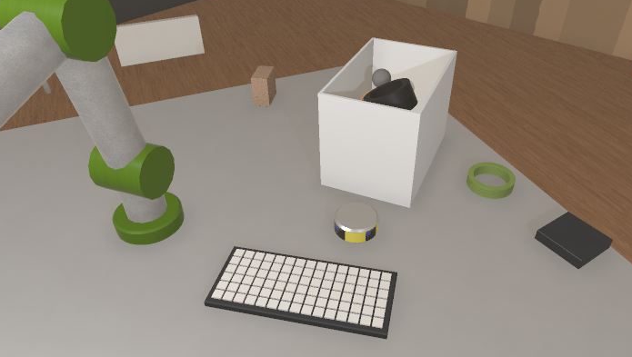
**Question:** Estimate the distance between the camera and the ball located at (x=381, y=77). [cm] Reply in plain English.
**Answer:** Roughly 106.0 cm from the viewpoint.

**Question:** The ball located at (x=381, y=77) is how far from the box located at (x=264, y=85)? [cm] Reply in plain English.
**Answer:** Estimated: 37.1 cm.

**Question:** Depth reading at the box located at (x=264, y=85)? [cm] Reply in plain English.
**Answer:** The camera is 130.2 cm from the box located at (x=264, y=85).

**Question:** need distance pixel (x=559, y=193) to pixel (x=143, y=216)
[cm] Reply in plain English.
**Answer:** It comes to 167.4 cm.

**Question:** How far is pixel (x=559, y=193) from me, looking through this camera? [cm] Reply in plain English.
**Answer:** Around 195.5 cm.

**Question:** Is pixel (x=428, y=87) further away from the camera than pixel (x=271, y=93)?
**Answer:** no

